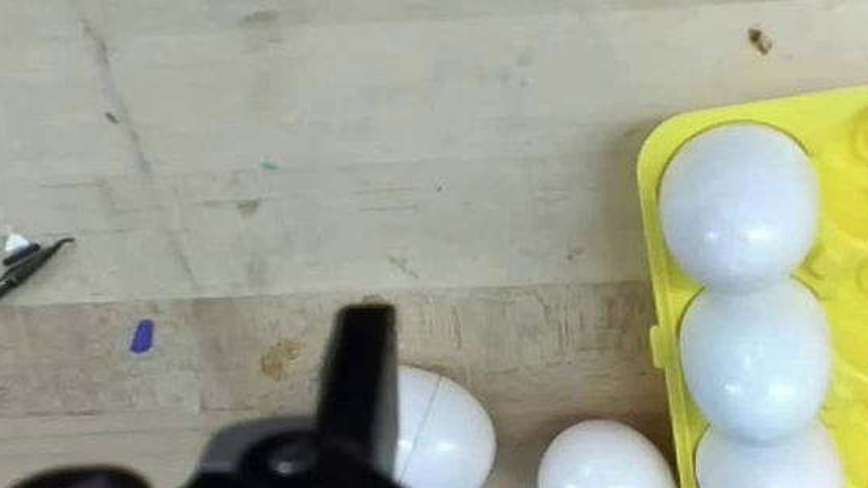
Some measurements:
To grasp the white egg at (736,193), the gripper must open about 4.3 centimetres.
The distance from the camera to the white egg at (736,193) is 31.1 centimetres.
